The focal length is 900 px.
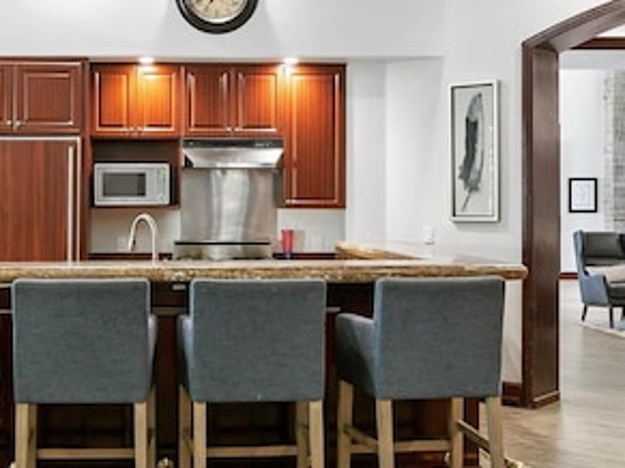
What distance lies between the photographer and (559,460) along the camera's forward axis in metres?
4.85

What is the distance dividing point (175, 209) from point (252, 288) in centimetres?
358

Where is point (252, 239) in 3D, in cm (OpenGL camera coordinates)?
(-45, -4, -670)

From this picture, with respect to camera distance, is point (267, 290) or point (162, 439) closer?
point (267, 290)

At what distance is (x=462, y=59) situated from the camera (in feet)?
21.4

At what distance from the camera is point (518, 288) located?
6259 millimetres

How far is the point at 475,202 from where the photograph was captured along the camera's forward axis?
6478mm

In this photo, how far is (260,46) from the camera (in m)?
6.39

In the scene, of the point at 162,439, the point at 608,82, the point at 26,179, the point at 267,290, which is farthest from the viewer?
the point at 608,82

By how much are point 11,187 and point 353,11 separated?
8.90 feet

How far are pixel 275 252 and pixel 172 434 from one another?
298 cm

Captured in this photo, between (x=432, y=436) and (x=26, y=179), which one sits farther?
(x=26, y=179)

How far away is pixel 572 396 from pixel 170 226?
10.1ft

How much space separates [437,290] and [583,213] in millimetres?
13038

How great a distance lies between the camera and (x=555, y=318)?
251 inches

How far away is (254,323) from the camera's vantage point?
327 cm

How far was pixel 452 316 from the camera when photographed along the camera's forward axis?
3431 mm

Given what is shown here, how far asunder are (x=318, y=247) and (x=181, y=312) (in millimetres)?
3249

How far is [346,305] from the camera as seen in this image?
3992 millimetres

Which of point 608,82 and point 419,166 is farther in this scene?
point 608,82

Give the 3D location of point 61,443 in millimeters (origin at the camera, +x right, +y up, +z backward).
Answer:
(-1064, -890, -3716)

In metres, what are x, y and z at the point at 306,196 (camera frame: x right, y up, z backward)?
(-0.06, 0.28, -6.77)

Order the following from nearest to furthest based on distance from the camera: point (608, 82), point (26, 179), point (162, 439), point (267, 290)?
point (267, 290)
point (162, 439)
point (26, 179)
point (608, 82)
